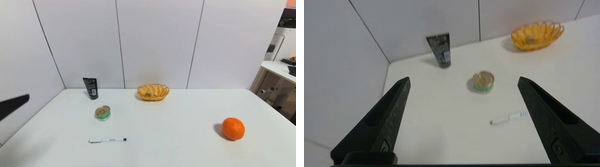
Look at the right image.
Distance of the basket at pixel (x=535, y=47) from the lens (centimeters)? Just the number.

51.5

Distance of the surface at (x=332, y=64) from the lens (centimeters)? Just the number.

34.3

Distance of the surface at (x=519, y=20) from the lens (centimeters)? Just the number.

57.9

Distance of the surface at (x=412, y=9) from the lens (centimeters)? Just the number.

50.0

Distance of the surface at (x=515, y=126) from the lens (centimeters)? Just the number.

37.5

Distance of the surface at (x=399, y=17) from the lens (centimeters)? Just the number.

51.2

